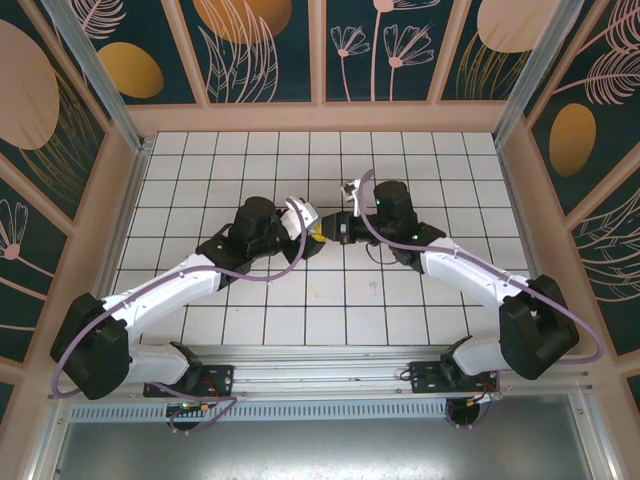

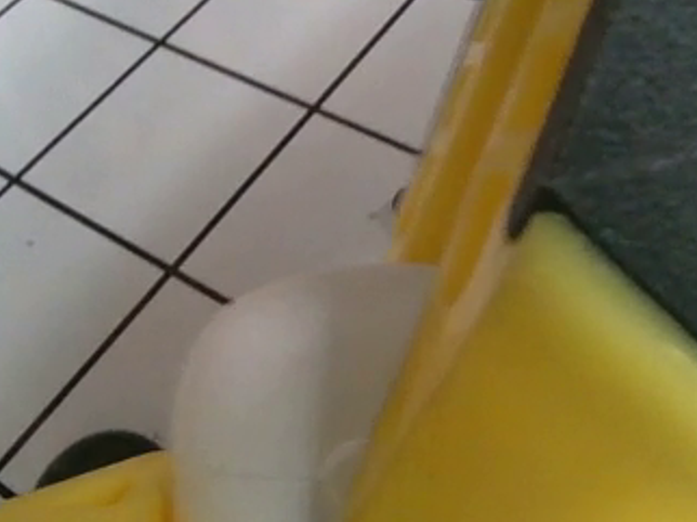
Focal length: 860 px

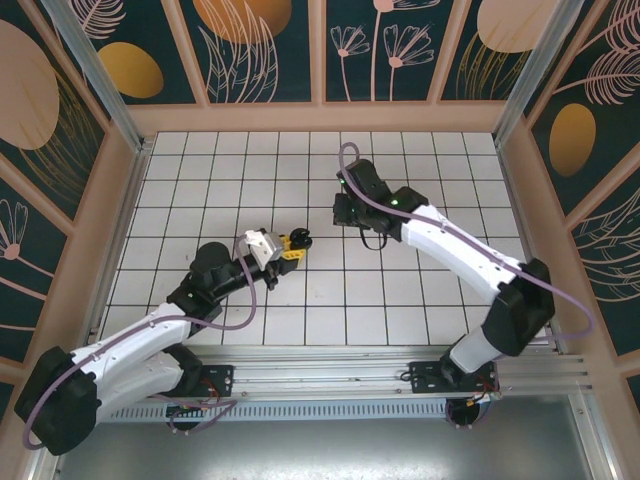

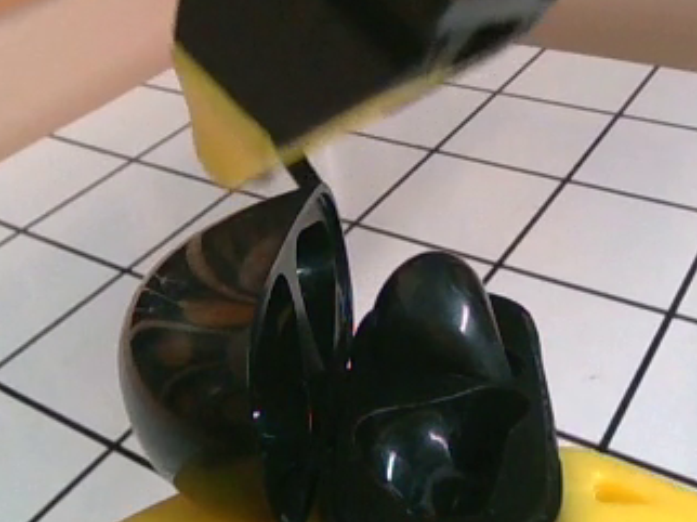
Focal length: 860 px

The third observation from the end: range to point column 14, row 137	41.9 cm
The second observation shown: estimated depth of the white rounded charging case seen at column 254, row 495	7.5 cm
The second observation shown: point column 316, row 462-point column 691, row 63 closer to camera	Point column 691, row 63
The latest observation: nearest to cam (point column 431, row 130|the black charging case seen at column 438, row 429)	The black charging case seen at column 438, row 429
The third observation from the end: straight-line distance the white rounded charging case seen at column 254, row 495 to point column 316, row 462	0.6 cm
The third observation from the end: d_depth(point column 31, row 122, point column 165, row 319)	7.3 cm
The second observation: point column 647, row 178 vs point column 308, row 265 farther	Point column 308, row 265
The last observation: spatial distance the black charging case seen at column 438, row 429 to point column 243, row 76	12.1 cm
